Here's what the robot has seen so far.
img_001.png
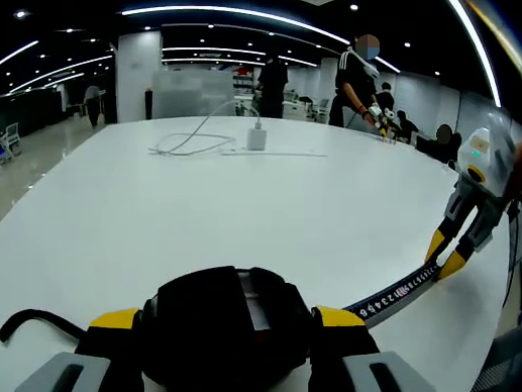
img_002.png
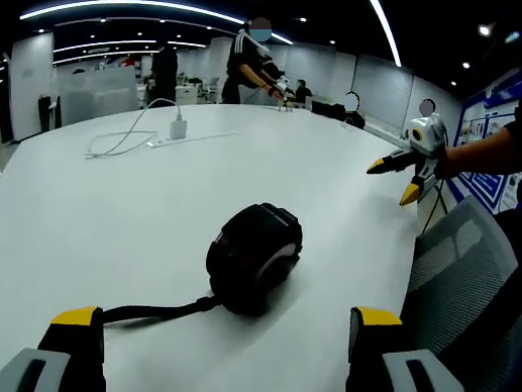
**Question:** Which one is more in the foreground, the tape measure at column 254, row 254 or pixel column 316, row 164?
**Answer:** tape measure at column 254, row 254

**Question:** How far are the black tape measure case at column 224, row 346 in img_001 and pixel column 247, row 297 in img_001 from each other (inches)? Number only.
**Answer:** 0.8

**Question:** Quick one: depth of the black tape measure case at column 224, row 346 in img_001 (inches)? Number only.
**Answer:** 2.4

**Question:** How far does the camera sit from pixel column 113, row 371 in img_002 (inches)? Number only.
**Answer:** 3.5

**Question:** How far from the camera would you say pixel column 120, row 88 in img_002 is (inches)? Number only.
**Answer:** 32.0

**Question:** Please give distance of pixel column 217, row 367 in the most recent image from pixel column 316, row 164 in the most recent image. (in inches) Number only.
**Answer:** 20.3

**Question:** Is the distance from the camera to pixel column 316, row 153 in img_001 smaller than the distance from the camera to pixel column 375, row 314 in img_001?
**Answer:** no

